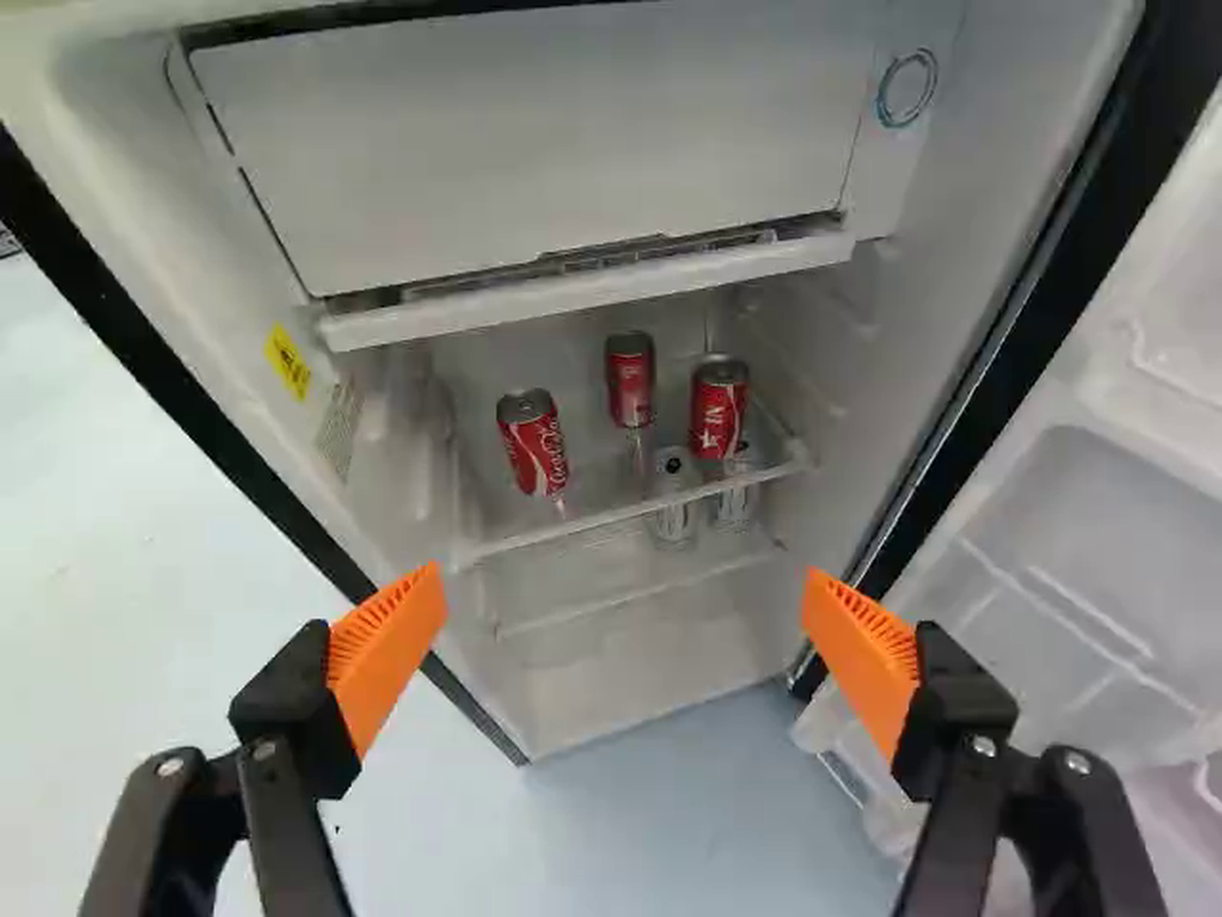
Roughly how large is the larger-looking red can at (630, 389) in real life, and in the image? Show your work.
True span: about 11.1 cm
Opposite edges: (630, 331), (630, 428)
Span in the image = 428 - 331 = 97 px
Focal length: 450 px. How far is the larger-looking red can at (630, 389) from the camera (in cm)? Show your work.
Distance = focal length * true span / span in the image = 450 * 11.1 / 97 = 51.5 cm
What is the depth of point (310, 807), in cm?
9.0
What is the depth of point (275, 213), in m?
0.211
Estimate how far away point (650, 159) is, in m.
0.248
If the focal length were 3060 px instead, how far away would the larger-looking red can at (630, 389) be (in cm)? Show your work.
Distance = focal length * true span / span in the image = 3060 * 11.1 / 97 = 350.2 cm
